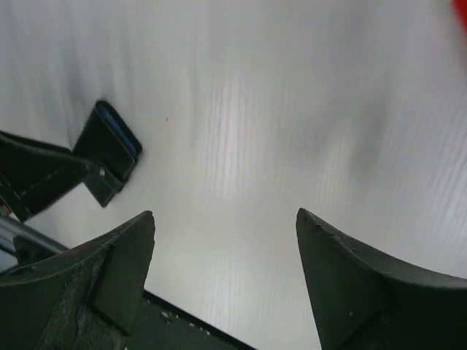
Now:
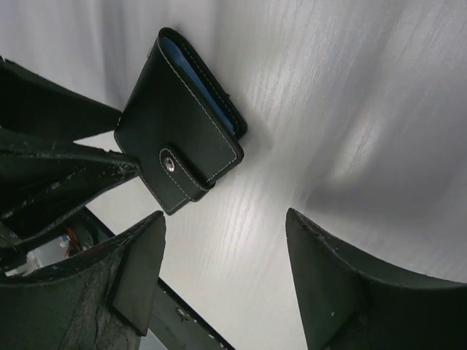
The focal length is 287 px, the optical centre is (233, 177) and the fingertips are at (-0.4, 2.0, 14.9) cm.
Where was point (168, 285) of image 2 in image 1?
[151, 292]
